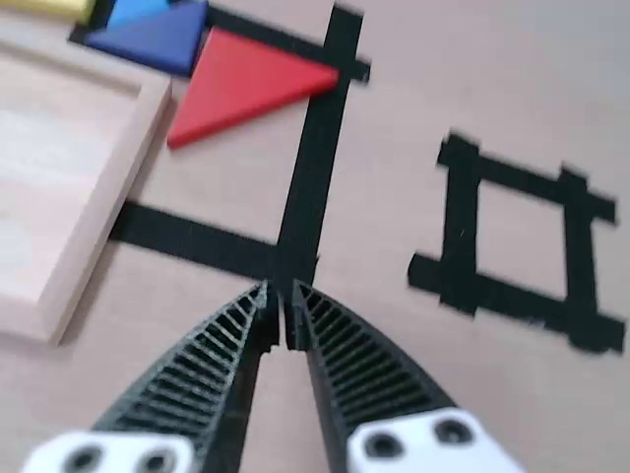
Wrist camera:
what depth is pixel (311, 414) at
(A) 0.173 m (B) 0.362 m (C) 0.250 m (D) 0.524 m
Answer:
A
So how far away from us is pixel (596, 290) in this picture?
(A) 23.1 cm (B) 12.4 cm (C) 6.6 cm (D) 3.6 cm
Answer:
A
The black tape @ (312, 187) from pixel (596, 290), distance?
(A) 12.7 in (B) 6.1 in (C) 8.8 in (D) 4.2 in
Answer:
B
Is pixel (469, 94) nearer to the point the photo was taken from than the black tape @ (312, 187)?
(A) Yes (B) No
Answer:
B
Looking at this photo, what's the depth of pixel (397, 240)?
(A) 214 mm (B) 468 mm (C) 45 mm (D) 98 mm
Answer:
A
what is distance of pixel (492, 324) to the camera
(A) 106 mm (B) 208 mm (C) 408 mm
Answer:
B
